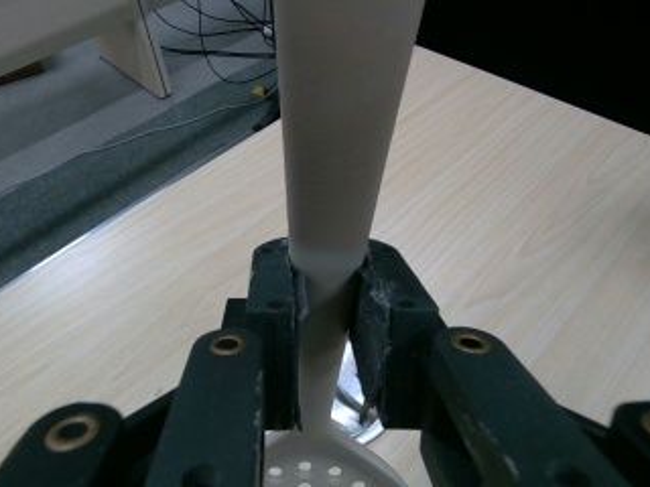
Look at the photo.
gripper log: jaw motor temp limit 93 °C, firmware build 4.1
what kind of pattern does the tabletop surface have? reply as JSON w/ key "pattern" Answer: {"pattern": "light wood grain"}
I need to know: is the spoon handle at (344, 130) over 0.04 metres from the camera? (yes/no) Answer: yes
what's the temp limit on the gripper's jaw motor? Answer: The jaw motor temp limit is 93 °C.
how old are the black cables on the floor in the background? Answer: I can't tell the cables' age from a photo.
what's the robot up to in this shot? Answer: The gripper is holding a pale slotted kitchen utensil over a table.
